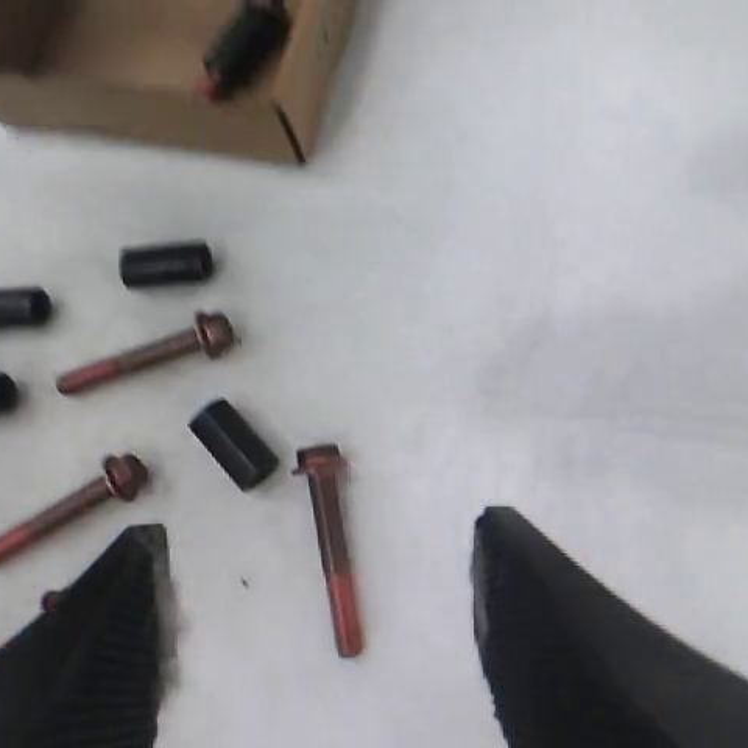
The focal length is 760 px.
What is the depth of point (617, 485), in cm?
28.7
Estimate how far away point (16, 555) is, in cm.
31.8
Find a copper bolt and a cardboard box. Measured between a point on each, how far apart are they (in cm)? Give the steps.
Copper bolt: at (214, 335), depth ~ 31.3 cm
Cardboard box: at (78, 66), depth ~ 39.1 cm
Difference across the image ~ 15.8 cm
Depth difference = 39.1 - 31.3 = 7.8 cm
Distance = sqrt(difference across the image**2 + depth difference**2) = sqrt(15.8**2 + 7.8**2) = 17.6 cm
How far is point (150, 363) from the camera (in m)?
0.323
